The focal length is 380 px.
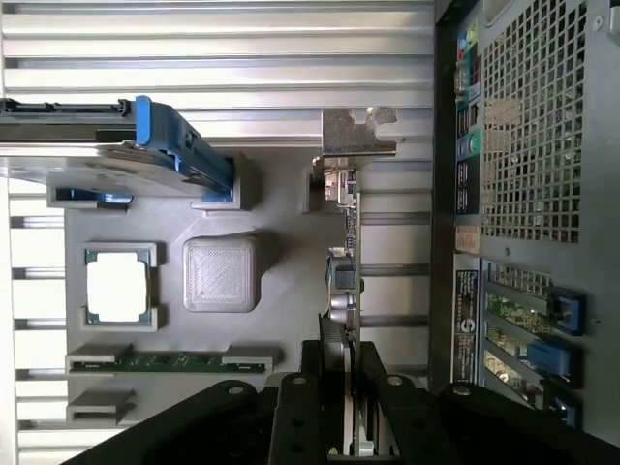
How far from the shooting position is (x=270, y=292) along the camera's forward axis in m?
0.285

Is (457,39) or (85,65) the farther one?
(85,65)

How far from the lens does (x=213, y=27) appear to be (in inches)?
11.23

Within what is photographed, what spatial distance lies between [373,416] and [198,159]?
129mm

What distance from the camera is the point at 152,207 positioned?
0.282m

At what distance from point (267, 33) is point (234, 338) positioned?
0.230 meters

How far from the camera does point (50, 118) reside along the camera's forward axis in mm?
133

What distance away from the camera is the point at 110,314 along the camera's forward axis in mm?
269

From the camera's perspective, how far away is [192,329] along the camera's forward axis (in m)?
0.284

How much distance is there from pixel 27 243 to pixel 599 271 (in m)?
0.355

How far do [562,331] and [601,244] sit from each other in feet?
0.128

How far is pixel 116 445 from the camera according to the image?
7.6cm

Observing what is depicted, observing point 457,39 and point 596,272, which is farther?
point 457,39

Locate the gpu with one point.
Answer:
(346, 263)

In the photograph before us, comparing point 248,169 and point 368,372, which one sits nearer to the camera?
point 368,372

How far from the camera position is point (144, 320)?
0.894ft

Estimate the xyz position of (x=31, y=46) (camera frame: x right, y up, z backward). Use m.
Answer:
(-0.210, 0.145, -0.286)

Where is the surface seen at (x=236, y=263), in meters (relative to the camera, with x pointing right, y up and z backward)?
(-0.027, -0.010, -0.144)
